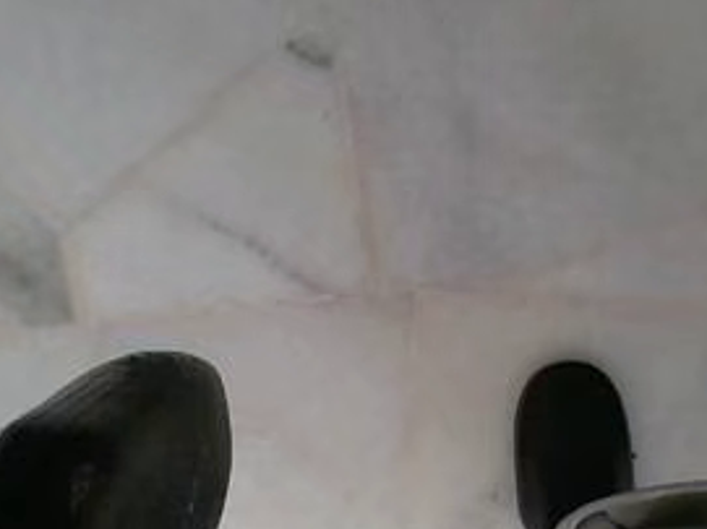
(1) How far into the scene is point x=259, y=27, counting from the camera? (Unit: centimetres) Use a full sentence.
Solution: The distance from the camera to point x=259, y=27 is 69.6 centimetres.
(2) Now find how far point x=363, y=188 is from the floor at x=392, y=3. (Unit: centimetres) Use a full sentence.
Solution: Going straight from the floor at x=392, y=3 to point x=363, y=188 covers 12.0 centimetres.
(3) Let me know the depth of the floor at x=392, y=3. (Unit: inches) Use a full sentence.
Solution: Looking through the camera, the floor at x=392, y=3 is about 26.9 inches away.
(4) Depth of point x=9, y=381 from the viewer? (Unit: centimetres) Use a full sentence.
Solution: Along the camera's viewing axis, point x=9, y=381 is 71.0 centimetres out.
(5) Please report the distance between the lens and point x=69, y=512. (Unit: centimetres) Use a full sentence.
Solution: Point x=69, y=512 has a depth from the camera of 6.9 centimetres.
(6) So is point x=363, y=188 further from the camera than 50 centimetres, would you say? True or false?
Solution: true
